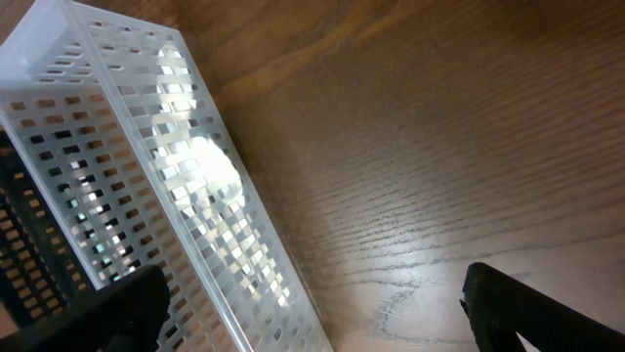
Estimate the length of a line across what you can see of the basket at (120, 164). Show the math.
Physical size ≈ 14.1 cm
Edge pixels: (63, 234), (234, 150)
Apparent size = sqrt((234 - 63)^2 + (234 - 150)^2) = 191 px
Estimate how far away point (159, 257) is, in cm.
28.7
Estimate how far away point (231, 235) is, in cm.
22.1
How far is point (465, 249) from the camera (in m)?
0.21
